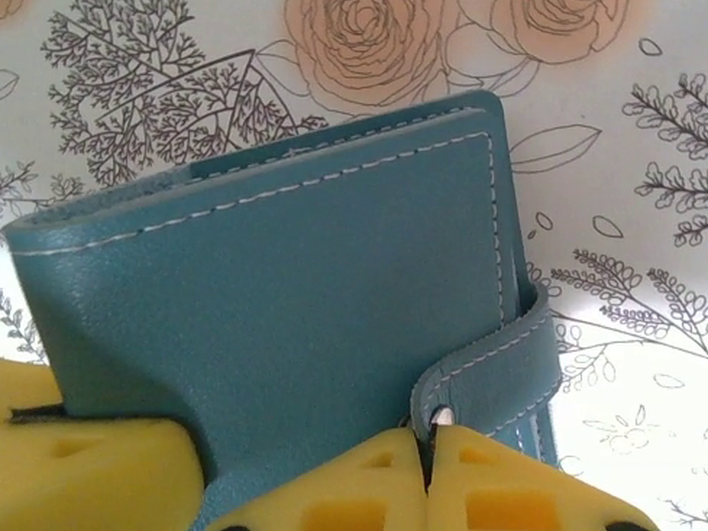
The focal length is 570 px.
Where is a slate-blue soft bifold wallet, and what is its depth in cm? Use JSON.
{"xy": [290, 298], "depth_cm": 8.4}
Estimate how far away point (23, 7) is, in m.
0.14
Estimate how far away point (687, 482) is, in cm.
12.7
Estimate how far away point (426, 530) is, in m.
0.06
